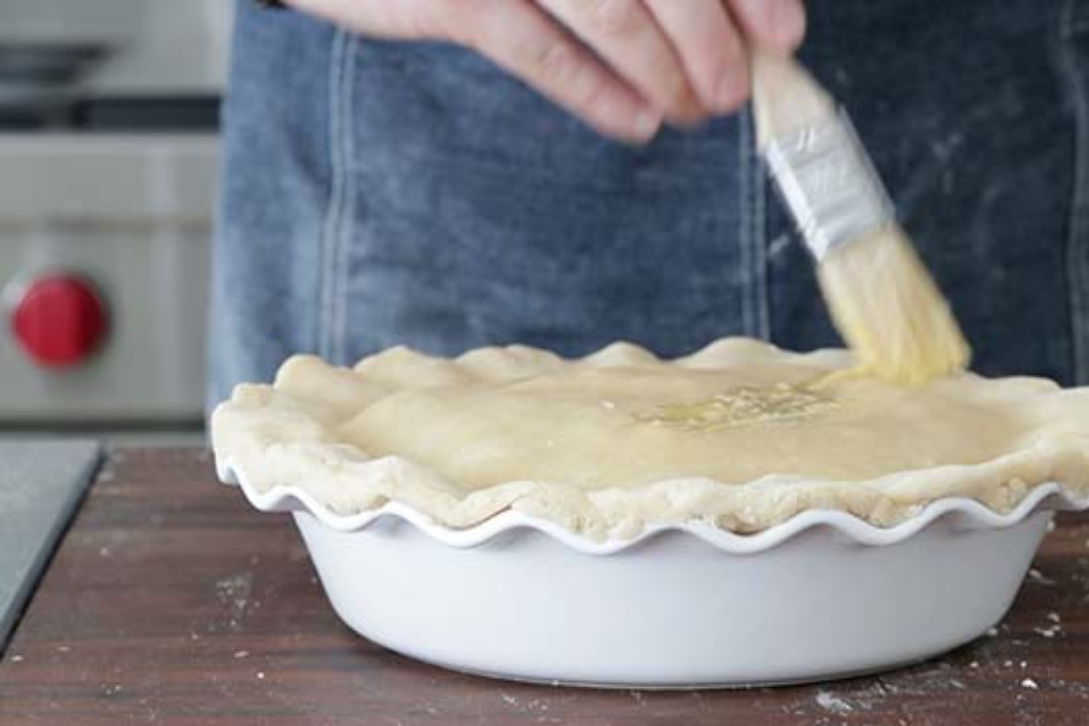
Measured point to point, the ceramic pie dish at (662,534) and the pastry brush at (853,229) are 14.7 cm apart.
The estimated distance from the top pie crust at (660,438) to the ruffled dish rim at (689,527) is 7.1 cm.
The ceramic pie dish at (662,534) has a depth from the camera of 101.0 cm.
